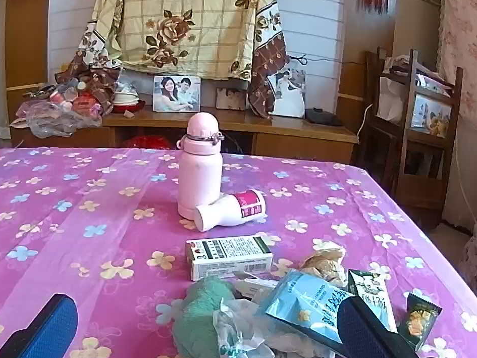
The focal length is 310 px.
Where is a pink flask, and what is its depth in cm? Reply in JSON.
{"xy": [201, 161], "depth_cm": 45.3}
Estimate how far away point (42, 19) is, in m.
1.401
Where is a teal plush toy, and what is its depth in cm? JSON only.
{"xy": [193, 331], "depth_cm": 24.2}
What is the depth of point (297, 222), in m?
0.512
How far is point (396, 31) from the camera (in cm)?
140.7
